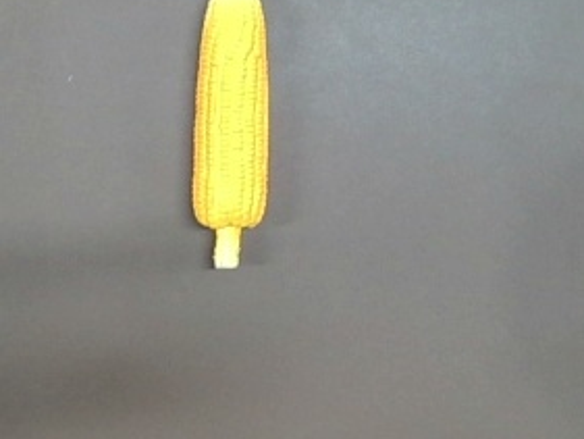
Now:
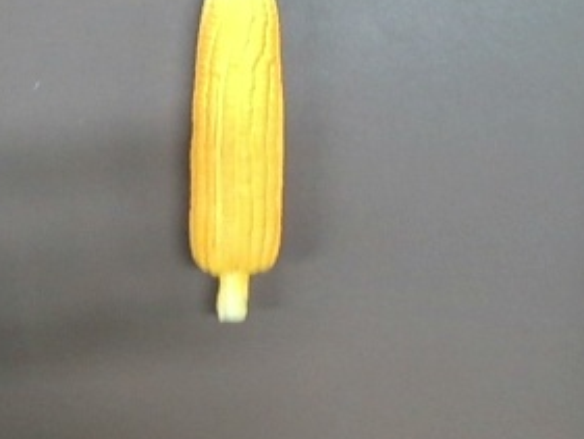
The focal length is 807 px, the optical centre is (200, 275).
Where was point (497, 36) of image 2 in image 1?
[438, 42]
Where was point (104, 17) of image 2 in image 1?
[127, 24]
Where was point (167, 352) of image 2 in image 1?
[172, 301]
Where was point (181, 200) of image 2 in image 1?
[186, 173]
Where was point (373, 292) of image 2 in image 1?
[342, 250]
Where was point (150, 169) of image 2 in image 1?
[161, 147]
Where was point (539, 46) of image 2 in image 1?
[471, 50]
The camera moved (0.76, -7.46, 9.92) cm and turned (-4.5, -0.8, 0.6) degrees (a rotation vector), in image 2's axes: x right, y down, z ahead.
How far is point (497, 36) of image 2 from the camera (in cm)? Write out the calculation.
In image 1: (438, 42)
Lens distortion: small
Corrected for the turn = (438, 42) rotated by (4.5, 0.8, -0.6) degrees = (454, -32)
Parallax in y = -32 − 36 = -68 px
Pixels from centre = -32 − 275 = -307 px
Depth = (focal length × move down − pixels from centre × move ahead) / parallax = (807 × (-7.46) − (-307) × 9.92) / (-68) = (-6020.22 − (-3045.44)) / (-68) = -2974.78 / (-68) = 43.7 cm
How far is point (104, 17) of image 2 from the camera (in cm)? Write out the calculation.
In image 1: (127, 24)
Lens distortion: small
Corrected for the turn = (127, 24) rotated by (4.5, 0.8, -0.6) degrees = (133, -46)
Parallax in y = -46 − 17 = -63 px
Pixels from centre = -46 − 275 = -321 px
Depth = (focal length × move down − pixels from centre × move ahead) / parallax = (807 × (-7.46) − (-321) × 9.92) / (-63) = (-6020.22 − (-3184.32)) / (-63) = -2835.9 / (-63) = 45.0 cm
